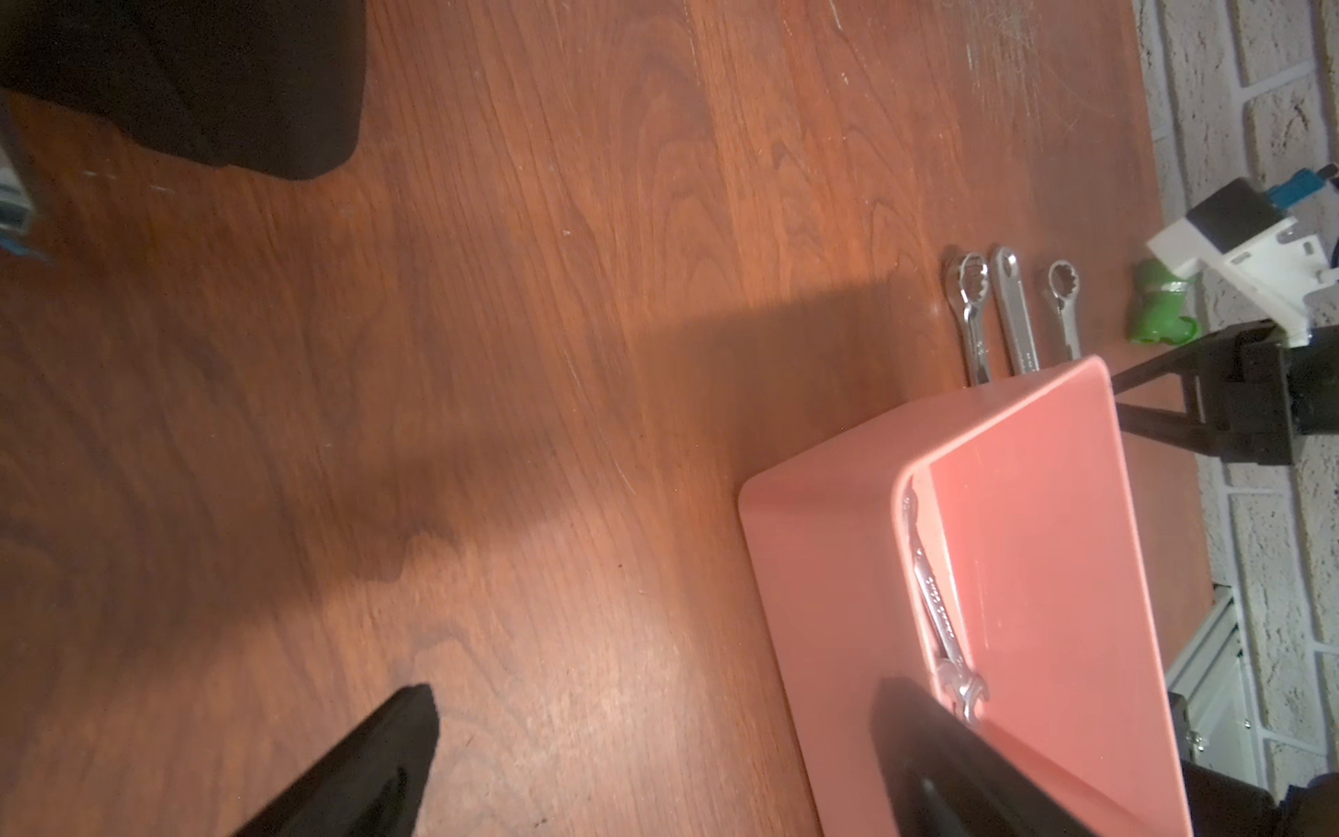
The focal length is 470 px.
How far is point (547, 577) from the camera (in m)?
0.165
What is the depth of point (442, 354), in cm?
15.2
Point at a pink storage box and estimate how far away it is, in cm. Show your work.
Position in the image: (1006, 451)
Edges: (779, 662), (1146, 595)
Size in pixels = √((1146 − 779)² + (662 − 595)²) = 373 px
Actual size ≈ 17.1 cm
Depth = focal length × actual size / size in pixels = 470 × 17.1 / 373 = 21.5 cm
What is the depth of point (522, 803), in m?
0.157
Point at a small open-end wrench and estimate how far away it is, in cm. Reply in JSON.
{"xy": [969, 271], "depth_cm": 29.9}
